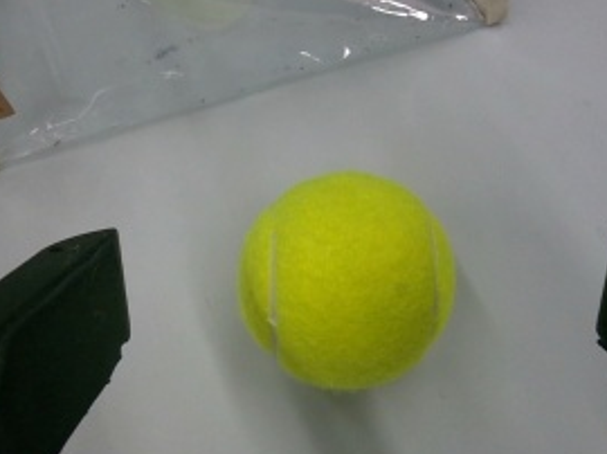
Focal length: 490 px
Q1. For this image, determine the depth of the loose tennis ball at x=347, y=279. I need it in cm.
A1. roughly 12.3 centimeters

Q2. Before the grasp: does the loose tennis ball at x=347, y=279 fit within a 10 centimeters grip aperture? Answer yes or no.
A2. yes

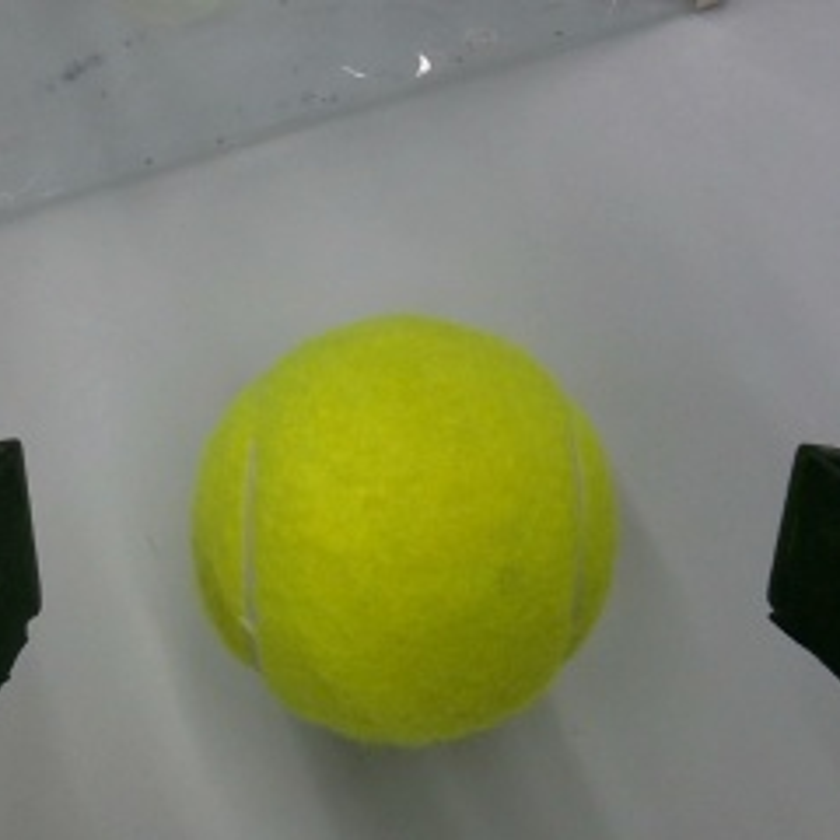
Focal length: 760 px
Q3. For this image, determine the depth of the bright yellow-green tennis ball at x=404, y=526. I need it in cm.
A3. roughly 9.3 centimeters

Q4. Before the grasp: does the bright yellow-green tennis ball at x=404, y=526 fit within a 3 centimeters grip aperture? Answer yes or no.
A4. no

